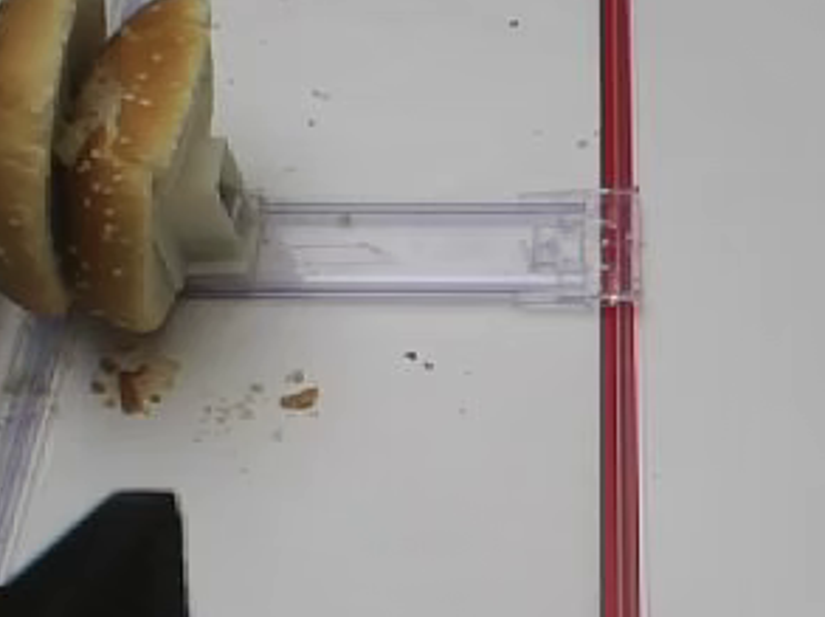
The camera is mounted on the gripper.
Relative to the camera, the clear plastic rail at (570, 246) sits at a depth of 41.2 cm.
